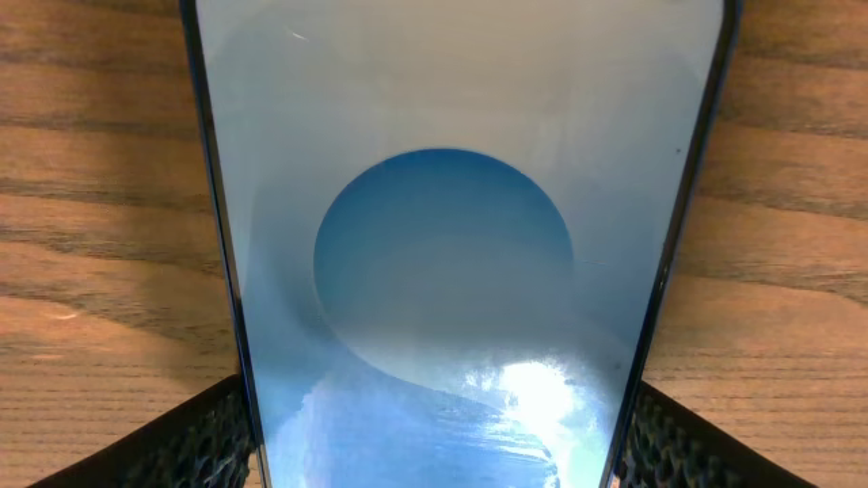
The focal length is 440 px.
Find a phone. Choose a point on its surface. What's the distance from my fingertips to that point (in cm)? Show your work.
Where the fingertips would meet: pixel (433, 400), depth: about 9.5 cm
Phone: pixel (453, 141), depth: about 6.6 cm
Ahead = object depth - fingertip depth = 6.6 - 9.5 = -2.9 cm
Right of the fingertips: about 0.3 cm
Down from the fingertips: about -4.9 cm
Total distance = sqrt(ahead^2 + right^2 + down^2) = sqrt((-2.9)^2 + 0.3^2 + (-4.9)^2) = 5.7 cm
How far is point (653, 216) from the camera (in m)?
0.071
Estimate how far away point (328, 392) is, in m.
0.083
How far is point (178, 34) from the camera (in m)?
0.068
